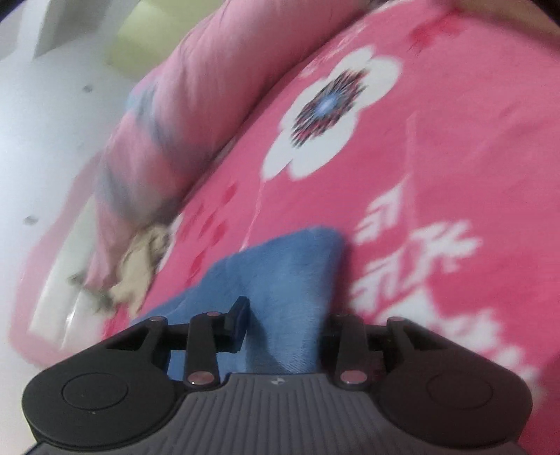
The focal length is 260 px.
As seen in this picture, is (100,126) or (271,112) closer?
(271,112)

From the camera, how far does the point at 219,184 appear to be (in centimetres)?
53.5

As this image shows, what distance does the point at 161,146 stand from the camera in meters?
0.571

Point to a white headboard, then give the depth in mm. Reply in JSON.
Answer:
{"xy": [63, 280], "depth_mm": 949}

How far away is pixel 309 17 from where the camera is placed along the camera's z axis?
1.256 ft

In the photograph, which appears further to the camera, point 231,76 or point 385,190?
point 231,76

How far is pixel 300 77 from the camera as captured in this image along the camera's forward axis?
0.456 metres

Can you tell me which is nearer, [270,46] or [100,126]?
[270,46]

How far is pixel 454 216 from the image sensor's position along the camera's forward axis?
11.8 cm

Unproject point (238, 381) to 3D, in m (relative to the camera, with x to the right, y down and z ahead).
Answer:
(-0.009, 0.034, 0.056)

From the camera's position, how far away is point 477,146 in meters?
0.123

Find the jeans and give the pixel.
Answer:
(287, 266)

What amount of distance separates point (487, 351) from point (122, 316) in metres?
0.963

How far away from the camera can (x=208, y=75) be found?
1.500ft

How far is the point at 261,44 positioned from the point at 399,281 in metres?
0.519

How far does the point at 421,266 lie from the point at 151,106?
0.655 meters

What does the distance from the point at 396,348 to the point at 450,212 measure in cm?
9.3

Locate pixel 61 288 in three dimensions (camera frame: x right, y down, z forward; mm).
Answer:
(-1046, 227, 929)

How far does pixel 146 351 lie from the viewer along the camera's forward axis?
2.53 inches
